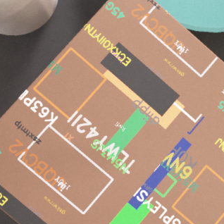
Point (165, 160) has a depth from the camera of 0.22m.
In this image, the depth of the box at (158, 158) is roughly 0.22m.
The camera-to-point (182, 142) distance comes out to 0.22m.
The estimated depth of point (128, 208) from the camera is 0.22m.
